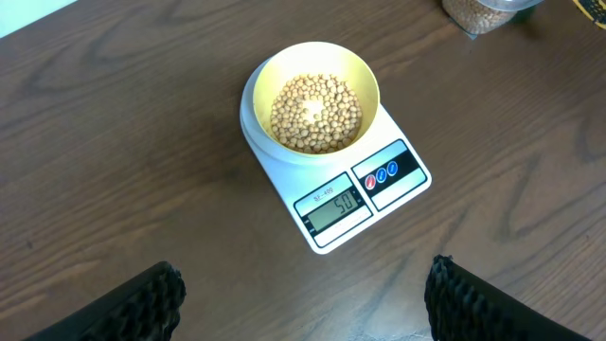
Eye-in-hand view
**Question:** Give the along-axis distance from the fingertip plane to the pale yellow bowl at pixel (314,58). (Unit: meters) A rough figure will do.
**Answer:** 0.26 meters

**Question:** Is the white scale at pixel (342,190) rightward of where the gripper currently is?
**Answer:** yes

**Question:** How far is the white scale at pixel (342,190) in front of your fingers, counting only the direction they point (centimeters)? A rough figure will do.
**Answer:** 21 centimeters

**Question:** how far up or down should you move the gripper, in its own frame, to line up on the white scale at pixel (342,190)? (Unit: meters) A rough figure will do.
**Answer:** 0.09 meters down

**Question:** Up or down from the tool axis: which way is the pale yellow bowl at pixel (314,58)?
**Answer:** up

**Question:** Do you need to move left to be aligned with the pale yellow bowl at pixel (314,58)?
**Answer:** no

